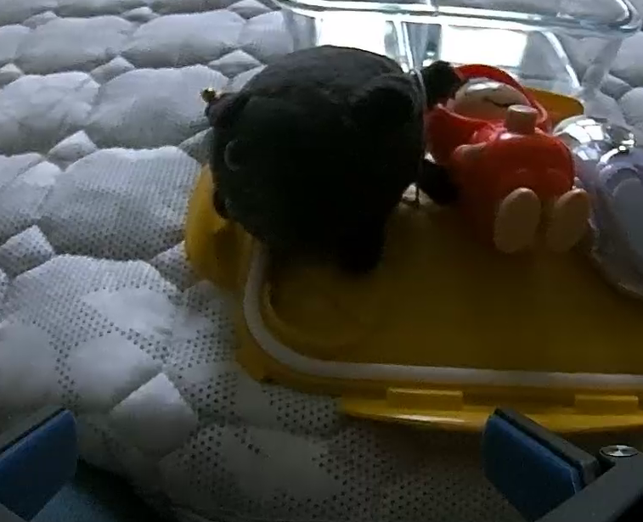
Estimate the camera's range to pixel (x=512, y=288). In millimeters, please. Its depth is about 224 millimeters.
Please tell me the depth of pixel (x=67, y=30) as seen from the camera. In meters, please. Approximately 0.358 meters.
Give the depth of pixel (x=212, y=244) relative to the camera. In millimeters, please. 226 millimeters.
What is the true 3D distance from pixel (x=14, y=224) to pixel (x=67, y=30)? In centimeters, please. They're about 17.4 centimeters apart.
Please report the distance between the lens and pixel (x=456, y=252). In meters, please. I'd estimate 0.231 meters.
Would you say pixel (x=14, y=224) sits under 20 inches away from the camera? yes
